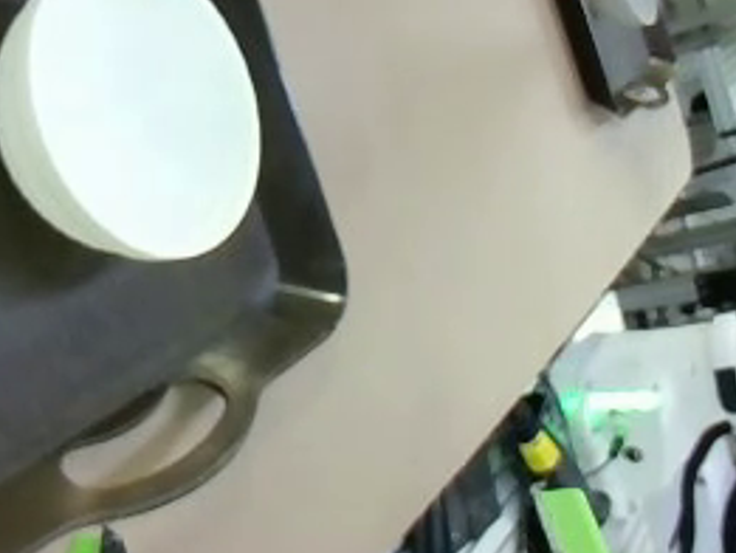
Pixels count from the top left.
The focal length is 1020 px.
farther from lens, the spot at pixel (80, 201) or the spot at pixel (565, 159) - The spot at pixel (565, 159)
measured distance the spot at pixel (145, 156) to the spot at pixel (252, 294) - 152 millimetres
distance the spot at pixel (641, 351) to the spot at pixel (80, 201) - 1006 millimetres
the spot at pixel (159, 57) depth estimate - 357 millimetres
the spot at pixel (145, 156) vs the spot at pixel (602, 26) nearer camera - The spot at pixel (145, 156)
